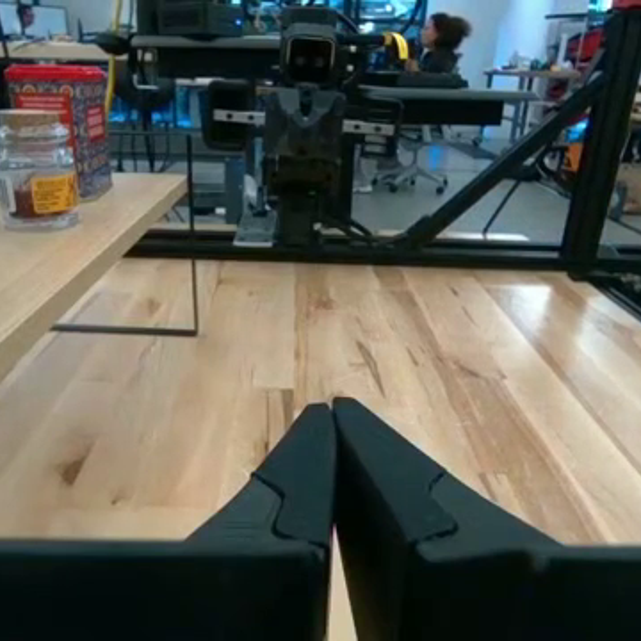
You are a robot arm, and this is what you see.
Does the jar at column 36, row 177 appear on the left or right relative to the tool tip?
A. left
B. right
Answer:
A
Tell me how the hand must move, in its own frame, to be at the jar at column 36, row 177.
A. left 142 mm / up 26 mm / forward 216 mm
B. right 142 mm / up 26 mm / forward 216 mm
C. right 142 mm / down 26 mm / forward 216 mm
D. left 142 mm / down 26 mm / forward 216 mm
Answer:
A
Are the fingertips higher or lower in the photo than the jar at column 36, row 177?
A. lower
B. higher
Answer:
A
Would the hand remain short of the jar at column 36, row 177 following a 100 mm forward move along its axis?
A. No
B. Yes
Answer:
B
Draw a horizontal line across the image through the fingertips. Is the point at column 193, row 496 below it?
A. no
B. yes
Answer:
B
